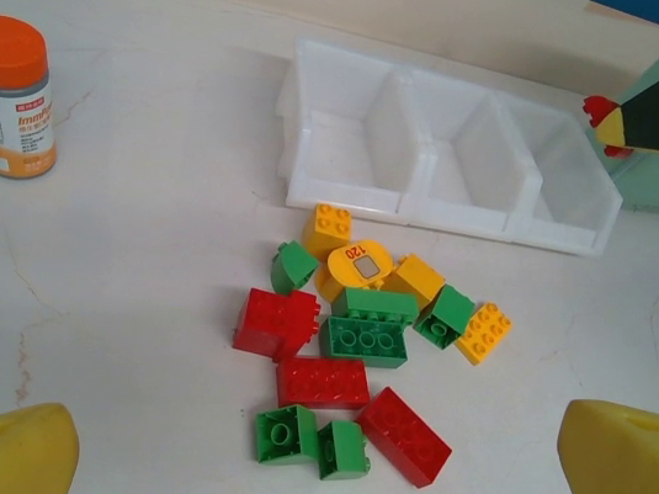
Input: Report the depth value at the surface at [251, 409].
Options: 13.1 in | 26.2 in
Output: 13.1 in
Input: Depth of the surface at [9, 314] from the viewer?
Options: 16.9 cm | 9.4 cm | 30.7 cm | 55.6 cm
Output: 30.7 cm
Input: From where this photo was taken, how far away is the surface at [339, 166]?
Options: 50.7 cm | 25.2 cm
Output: 50.7 cm
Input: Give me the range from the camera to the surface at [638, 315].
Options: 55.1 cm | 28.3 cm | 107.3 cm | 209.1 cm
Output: 55.1 cm
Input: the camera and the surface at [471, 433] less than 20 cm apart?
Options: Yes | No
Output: No
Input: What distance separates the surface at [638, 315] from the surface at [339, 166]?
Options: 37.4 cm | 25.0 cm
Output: 37.4 cm
